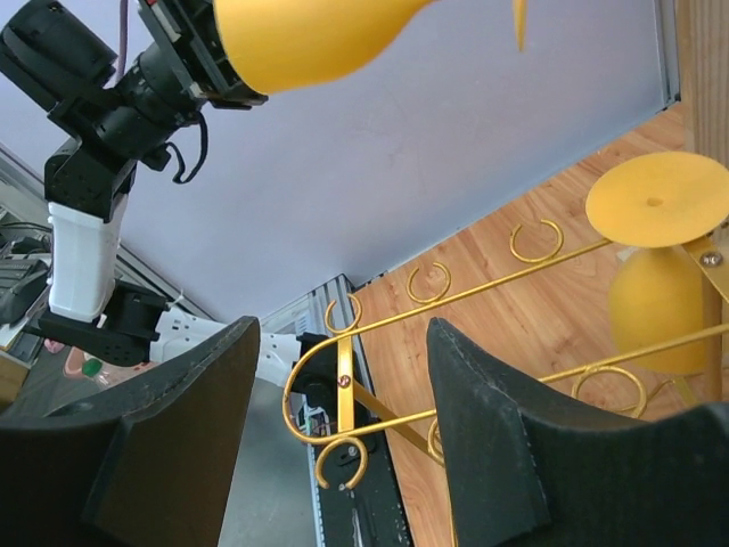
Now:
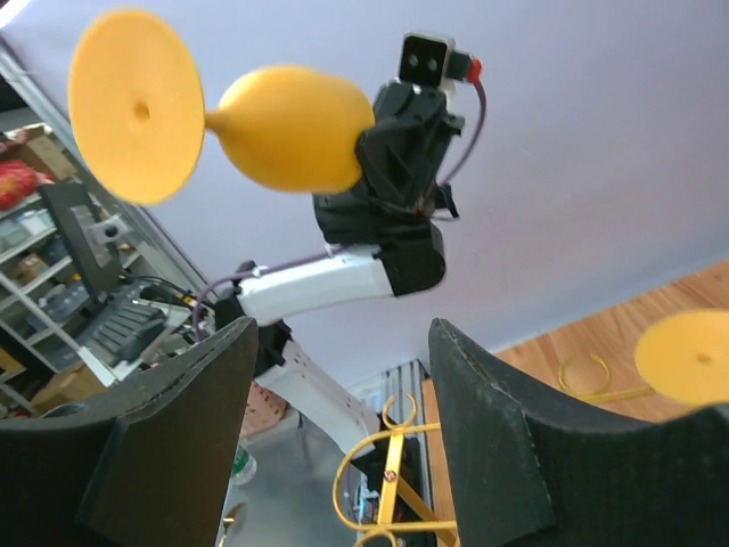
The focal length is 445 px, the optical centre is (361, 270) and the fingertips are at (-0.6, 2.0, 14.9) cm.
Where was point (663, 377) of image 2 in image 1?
[618, 228]
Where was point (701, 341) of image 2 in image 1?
[649, 186]
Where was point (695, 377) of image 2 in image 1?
[649, 223]
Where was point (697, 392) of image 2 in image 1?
[652, 236]
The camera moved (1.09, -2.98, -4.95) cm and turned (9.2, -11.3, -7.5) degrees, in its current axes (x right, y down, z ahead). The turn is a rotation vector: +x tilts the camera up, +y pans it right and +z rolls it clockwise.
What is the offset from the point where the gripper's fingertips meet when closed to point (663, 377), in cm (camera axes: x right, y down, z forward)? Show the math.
Same point in image 1: (618, 228)
Lens distortion: small
Without the rotation = (618, 228) rotated by (-9.2, 11.3, 7.5) degrees = (752, 344)
Disparity in x = 752 - 663 = 89 px
Pixels from centre = 752 - 361 = 391 px
Depth = (focal length · move right - pixels from centre · move ahead) / disparity = (445 · 1.09 - 391 · (-4.95)) / 89 = (485.05 - (-1935.45)) / 89 = 2420.5 / 89 = 27.2 cm
Right of the camera ≈ 18.8 cm
Down from the camera ≈ 6.7 cm
From the fingertips = (right, down, depth) - fingertips = (18.8, 6.7, 27.2) - (-0.6, 2.0, 14.9) = (19.4, 4.7, 12.3) cm
Between the fingers? no
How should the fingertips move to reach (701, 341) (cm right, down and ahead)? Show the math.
Same point in image 1: (649, 186)
Lens distortion: small
Without the rotation = (649, 186) rotated by (-9.2, 11.3, 7.5) degrees = (795, 301)
Disparity in x = 795 - 701 = 94 px
Pixels from centre = 795 - 361 = 434 px
Depth = (focal length · move right - pixels from centre · move ahead) / disparity = (445 · 1.09 - 434 · (-4.95)) / 94 = (485.05 - (-2148.3)) / 94 = 2633.35 / 94 = 28.0 cm
Right of the camera ≈ 21.7 cm
Down from the camera ≈ 4.5 cm
From the fingertips = (right, down, depth) - fingertips = (21.7, 4.5, 28.0) - (-0.6, 2.0, 14.9) = (22.3, 2.5, 13.1) cm
Between the fingers? no
